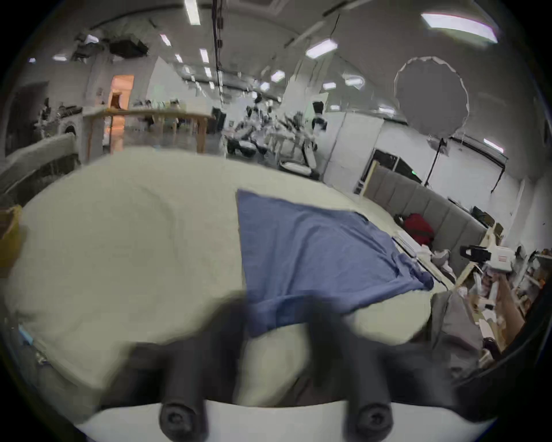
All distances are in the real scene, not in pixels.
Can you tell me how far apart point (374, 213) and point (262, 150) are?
4.33 meters

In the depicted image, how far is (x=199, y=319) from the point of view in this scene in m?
0.17

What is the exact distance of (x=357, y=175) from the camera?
279.9cm

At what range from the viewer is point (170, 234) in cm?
27.8

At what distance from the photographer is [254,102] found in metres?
3.07

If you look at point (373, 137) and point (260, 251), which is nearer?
point (260, 251)

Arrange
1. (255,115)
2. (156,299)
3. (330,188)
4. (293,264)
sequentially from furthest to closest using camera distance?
(255,115), (330,188), (293,264), (156,299)

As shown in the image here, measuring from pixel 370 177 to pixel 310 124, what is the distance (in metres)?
1.59

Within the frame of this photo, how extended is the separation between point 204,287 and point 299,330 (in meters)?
0.15

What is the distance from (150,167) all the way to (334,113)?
4.11 metres

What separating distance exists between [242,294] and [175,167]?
0.64 meters

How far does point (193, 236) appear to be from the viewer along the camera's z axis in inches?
11.85

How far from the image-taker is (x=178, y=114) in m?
1.23

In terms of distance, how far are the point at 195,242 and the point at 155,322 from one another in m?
0.17

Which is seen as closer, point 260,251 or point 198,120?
point 260,251

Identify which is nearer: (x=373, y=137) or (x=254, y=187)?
(x=254, y=187)

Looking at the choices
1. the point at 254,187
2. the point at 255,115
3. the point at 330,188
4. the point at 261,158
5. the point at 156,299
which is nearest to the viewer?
the point at 156,299

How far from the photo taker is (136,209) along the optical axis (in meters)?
0.30

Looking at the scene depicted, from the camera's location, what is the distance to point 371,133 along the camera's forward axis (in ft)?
7.98

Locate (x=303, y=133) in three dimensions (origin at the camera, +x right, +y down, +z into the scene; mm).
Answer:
(427, -1366, 2279)

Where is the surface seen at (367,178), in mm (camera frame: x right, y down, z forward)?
(885, -415, 1398)

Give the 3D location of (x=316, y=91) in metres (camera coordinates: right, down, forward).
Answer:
(1.477, -4.794, 4.642)

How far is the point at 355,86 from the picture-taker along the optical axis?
581.4 centimetres
